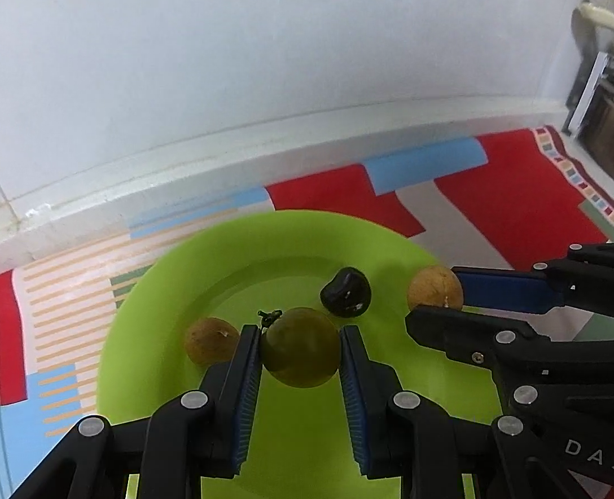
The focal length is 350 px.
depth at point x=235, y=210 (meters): 0.243
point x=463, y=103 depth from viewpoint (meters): 0.319
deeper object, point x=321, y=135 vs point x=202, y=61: point x=321, y=135
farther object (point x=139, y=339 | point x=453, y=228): point x=453, y=228
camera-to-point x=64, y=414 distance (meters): 0.149
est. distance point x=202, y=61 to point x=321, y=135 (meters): 0.111
